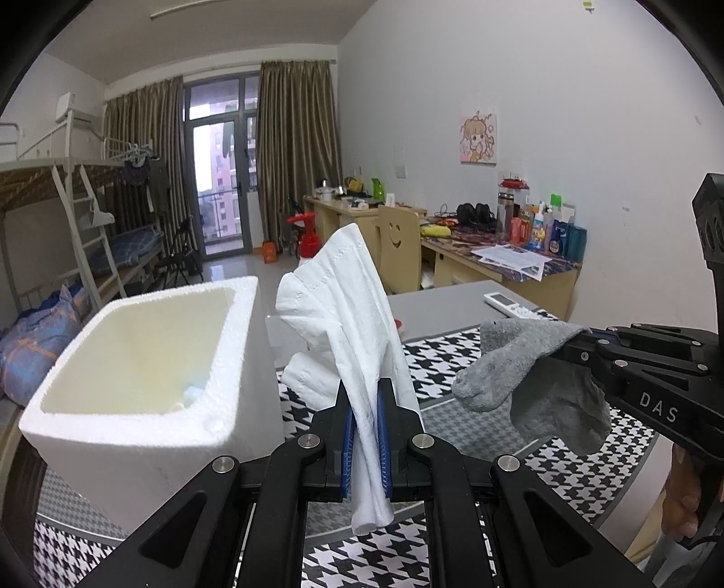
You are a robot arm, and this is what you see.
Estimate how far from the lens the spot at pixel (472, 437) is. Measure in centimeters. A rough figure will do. About 25 cm
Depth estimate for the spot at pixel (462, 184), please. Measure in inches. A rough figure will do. About 57 in
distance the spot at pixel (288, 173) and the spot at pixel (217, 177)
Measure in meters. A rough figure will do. About 0.96 m
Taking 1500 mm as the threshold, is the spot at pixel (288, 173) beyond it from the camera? Yep
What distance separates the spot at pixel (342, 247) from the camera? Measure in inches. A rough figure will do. About 6 in
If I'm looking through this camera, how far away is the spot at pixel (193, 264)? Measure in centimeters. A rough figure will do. About 272 cm
